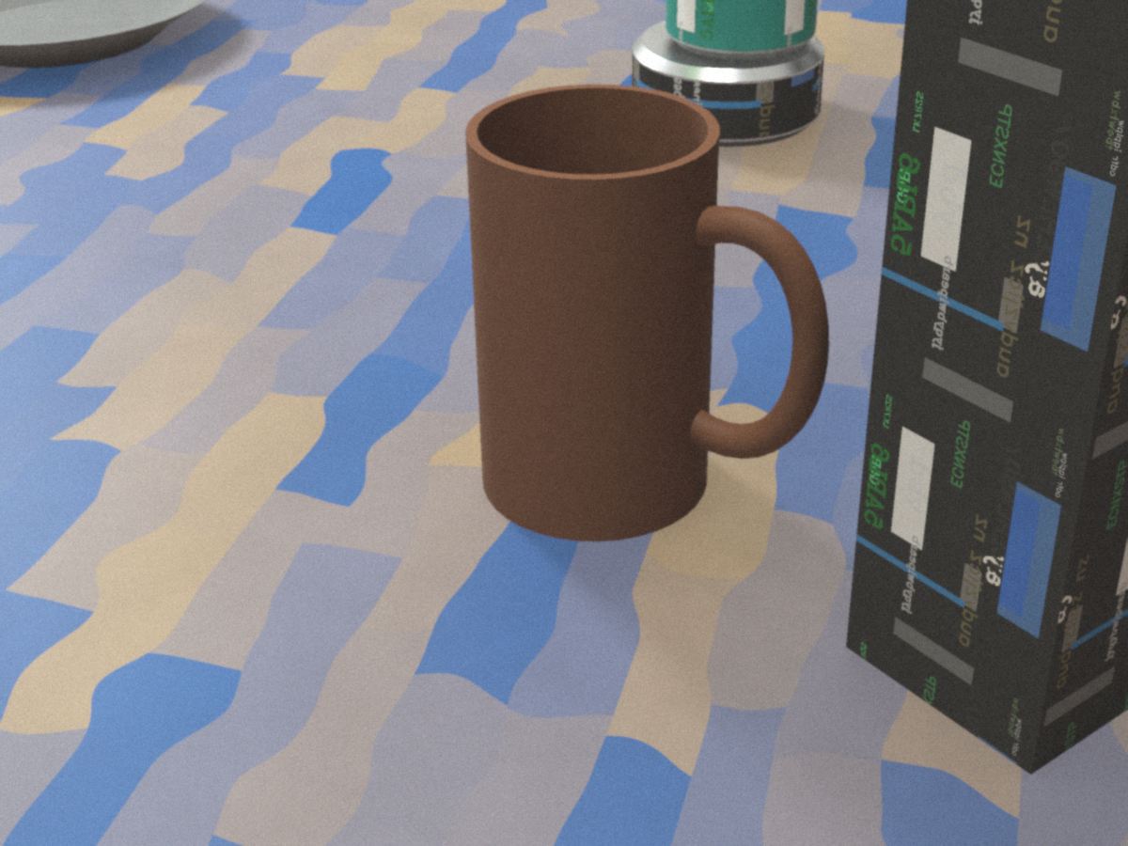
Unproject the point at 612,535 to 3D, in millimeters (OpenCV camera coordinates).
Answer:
(14, 32, 471)

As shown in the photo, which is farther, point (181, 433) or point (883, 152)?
point (883, 152)

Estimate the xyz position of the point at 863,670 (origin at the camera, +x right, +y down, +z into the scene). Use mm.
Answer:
(76, 63, 423)

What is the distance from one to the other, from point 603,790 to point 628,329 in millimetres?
121

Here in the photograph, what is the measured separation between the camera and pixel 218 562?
1.530 feet

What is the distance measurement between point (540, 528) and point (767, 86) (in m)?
0.302

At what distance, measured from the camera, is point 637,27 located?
859 mm

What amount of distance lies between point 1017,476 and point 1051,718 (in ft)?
0.206

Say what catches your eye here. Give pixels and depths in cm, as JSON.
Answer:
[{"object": "mug", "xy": [613, 309], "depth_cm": 43.4}]

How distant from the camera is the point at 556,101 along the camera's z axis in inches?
18.48

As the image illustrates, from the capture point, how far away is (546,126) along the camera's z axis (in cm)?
47.2

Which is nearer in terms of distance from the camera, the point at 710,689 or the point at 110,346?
the point at 710,689

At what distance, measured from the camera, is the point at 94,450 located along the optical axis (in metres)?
0.518

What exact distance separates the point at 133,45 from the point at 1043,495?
60.8 centimetres

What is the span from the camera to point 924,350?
370mm

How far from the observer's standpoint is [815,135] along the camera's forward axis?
0.729 m

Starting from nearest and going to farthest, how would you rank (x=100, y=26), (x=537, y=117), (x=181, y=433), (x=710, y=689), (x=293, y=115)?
(x=710, y=689) → (x=537, y=117) → (x=181, y=433) → (x=293, y=115) → (x=100, y=26)

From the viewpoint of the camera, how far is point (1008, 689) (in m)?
0.385
